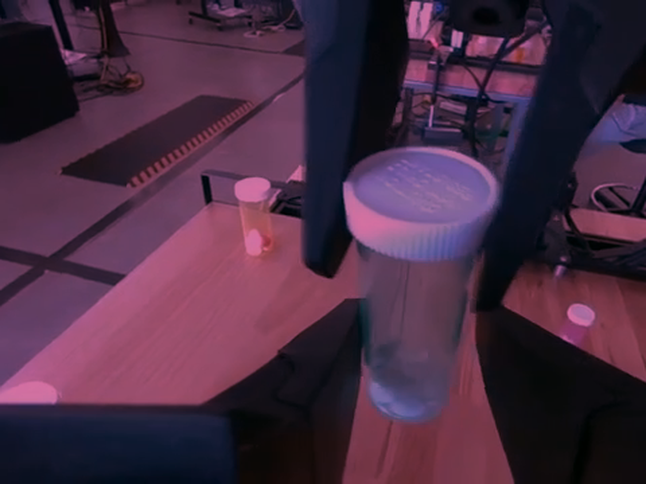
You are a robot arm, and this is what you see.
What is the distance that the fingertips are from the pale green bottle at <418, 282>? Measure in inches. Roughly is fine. 1in.
